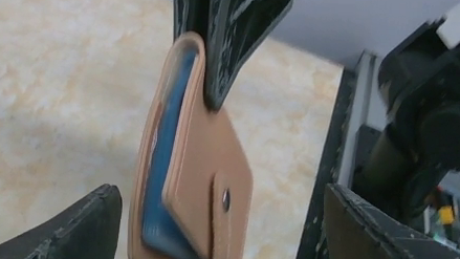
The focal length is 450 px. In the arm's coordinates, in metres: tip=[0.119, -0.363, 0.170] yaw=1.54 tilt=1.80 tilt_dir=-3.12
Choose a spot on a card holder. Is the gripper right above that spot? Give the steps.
Card holder: pixel (192, 192)
Spot straight below the gripper: (201, 249)
Offset right in the picture ≈ -0.007 m
Offset up in the picture ≈ 0.006 m
Picture right, in the arm's axes = (cos(yaw), sin(yaw)) = (cos(1.54), sin(1.54)) = (0.031, 1.000)
Picture up, in the arm's axes = (-sin(yaw), cos(yaw)) = (-1.000, 0.031)
Move = offset right × picture right + offset up × picture up = -0.007 × (0.031, 1.000) + 0.006 × (-1.000, 0.031) = (-0.006, -0.007) m
New position = tip + move = (0.119, -0.363) + (-0.006, -0.007) = (0.113, -0.370) m
Length of the move = √((-0.006)² + (-0.007)²) = 0.009 m
Lined up (within 0.02 m)? 0.009 < 0.02, so yes
